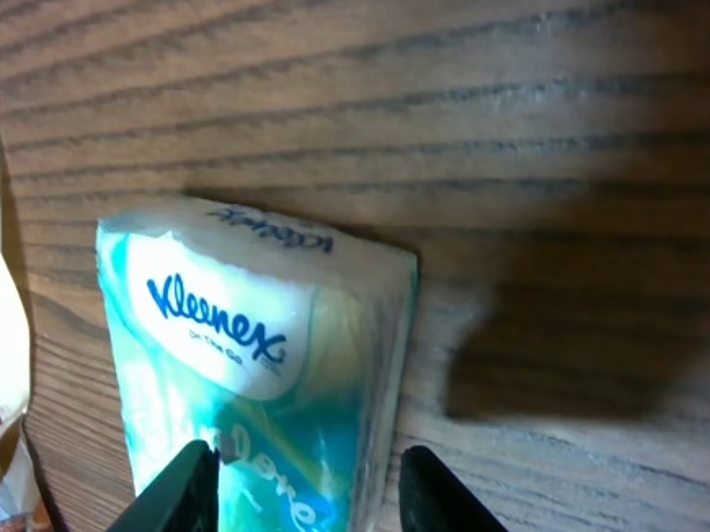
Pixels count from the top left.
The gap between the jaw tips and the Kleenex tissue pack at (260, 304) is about 3.6 cm.
